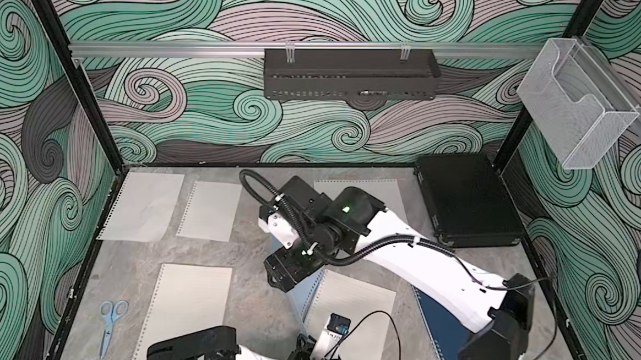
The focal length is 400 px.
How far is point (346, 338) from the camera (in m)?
0.701
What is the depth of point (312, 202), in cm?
58.9
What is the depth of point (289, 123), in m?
1.163
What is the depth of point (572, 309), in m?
0.959
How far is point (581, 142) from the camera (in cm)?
79.4
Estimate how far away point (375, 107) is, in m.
1.127
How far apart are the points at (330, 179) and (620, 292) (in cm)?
72.1
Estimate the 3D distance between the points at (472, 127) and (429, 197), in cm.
27.5
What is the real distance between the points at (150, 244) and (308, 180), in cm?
48.3
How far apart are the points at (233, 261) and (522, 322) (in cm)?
67.0
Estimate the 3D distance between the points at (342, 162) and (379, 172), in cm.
12.9
